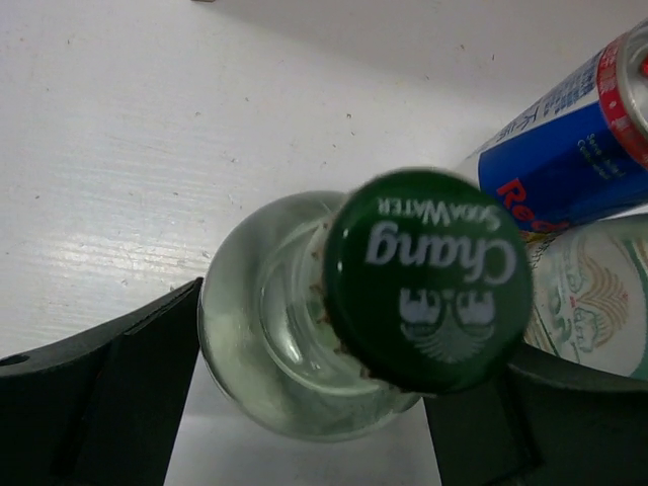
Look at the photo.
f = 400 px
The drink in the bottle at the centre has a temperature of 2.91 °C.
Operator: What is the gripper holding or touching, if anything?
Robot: It appears to have a clear soda water bottle between its fingers.
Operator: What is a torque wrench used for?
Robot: It is used to tighten a bolt or nut to a set torque.
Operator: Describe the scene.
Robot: A wrist or gripper camera looks down on drinks on a scuffed white surface. A clear bottle with a printed cap sits between two dark gripper fingers. At the right are a blue, silver and red can and another container with a printed logo, both partly cut off by the frame.
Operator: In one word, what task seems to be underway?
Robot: Grasping
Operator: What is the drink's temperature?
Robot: The drink's temperature is 2.91 °C.
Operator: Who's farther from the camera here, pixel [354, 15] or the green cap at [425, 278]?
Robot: pixel [354, 15]
